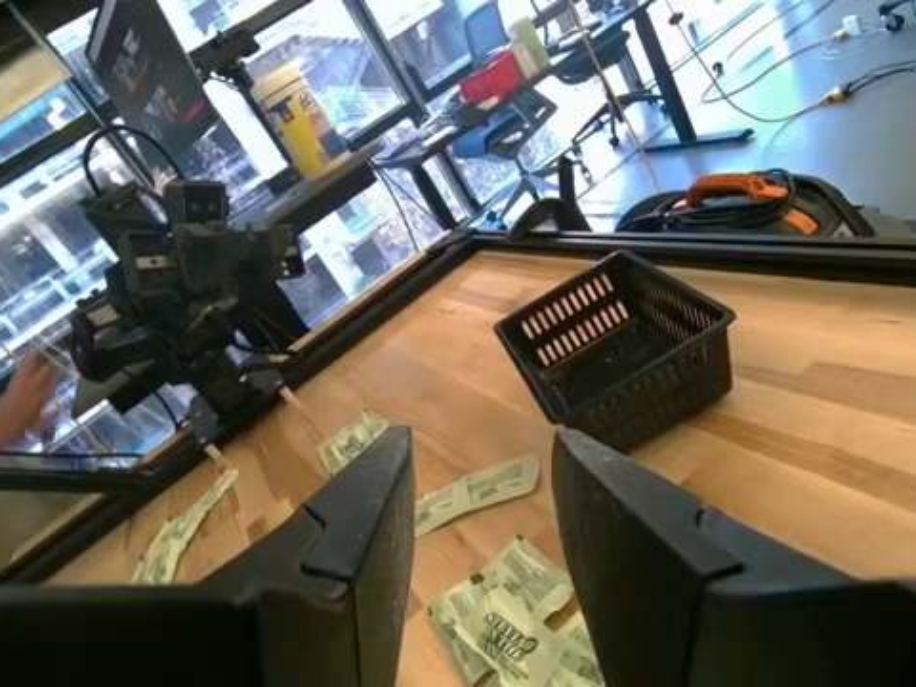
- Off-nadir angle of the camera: 66°
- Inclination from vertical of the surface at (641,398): 14°
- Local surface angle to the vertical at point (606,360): 90°
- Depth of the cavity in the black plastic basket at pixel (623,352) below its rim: 5.1 cm
